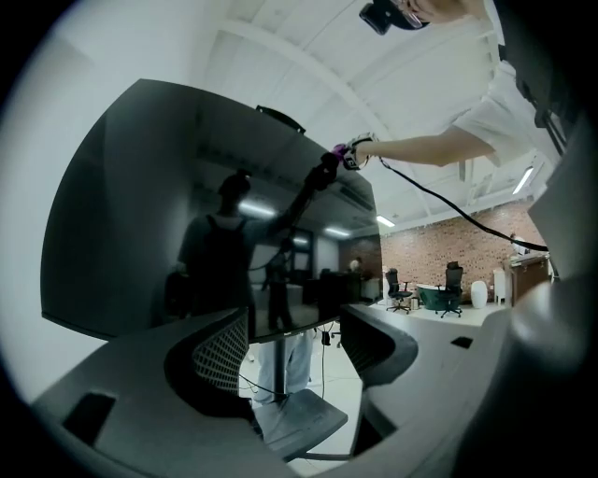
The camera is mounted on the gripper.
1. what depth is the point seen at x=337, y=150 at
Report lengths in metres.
0.56
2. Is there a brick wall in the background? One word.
Yes
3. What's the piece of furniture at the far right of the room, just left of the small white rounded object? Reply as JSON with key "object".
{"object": "office chair"}
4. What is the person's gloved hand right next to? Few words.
the top edge of the big black screen
